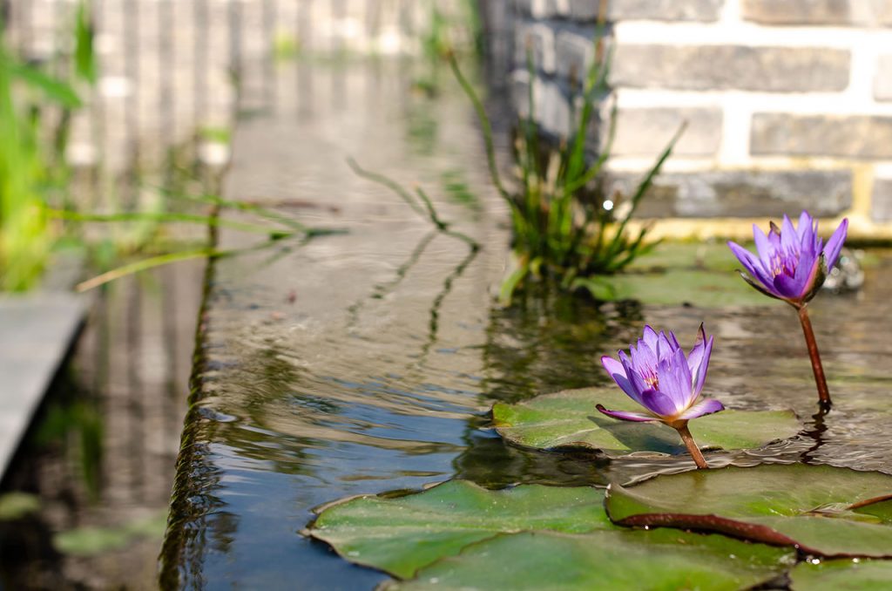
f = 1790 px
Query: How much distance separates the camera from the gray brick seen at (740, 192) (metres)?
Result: I'd say 1.68 m.
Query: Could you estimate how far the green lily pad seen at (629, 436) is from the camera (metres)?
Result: It's roughly 1.09 m from the lens.
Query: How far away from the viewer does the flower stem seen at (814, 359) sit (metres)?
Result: It's 1.09 m away.
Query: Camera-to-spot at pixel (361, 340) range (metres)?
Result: 1.30 m.
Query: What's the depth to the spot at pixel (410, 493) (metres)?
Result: Close to 0.99 m.
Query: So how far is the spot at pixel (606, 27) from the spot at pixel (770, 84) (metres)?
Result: About 0.16 m apart.
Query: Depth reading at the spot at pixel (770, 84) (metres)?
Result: That's 1.65 m.
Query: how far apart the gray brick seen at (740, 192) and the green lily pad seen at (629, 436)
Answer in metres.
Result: I'd say 0.64 m.
